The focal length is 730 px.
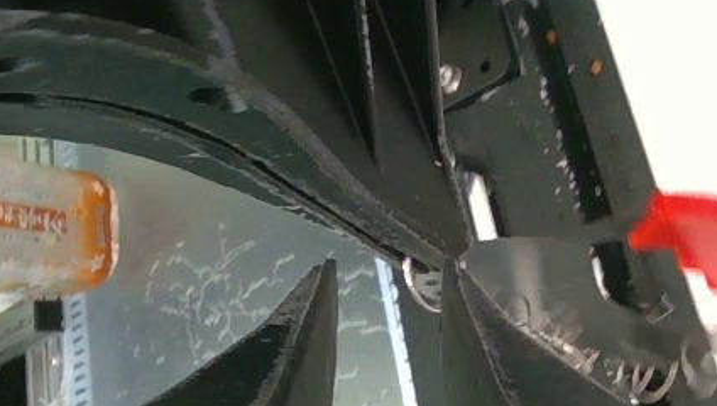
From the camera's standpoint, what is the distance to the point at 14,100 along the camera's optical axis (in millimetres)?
108

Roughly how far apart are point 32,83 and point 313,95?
0.162ft

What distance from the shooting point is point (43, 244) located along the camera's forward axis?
1.844 ft

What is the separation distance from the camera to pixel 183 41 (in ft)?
0.329

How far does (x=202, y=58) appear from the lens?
0.337ft

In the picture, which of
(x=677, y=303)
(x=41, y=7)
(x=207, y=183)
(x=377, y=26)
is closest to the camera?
(x=41, y=7)

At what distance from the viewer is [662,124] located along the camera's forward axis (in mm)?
317

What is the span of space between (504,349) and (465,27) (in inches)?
12.37

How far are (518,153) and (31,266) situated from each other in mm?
386

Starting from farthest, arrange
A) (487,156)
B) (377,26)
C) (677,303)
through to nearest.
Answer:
(487,156) > (677,303) > (377,26)

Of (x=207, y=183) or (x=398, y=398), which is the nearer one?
(x=398, y=398)

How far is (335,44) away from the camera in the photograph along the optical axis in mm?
140

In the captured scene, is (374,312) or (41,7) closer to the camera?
(41,7)

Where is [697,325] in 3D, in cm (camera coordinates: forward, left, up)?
(29.8, -14.2, -5.1)

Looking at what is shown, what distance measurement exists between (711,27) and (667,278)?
0.110 m

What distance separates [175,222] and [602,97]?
1.128 ft

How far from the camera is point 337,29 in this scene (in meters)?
0.139

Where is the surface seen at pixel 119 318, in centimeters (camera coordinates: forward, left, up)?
(60.4, 19.4, -9.4)

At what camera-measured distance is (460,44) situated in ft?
1.275

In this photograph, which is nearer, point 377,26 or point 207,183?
point 377,26

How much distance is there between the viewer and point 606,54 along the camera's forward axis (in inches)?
13.55

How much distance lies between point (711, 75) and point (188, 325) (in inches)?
15.18

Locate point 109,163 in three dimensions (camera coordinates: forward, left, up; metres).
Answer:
(0.648, 0.217, 0.035)
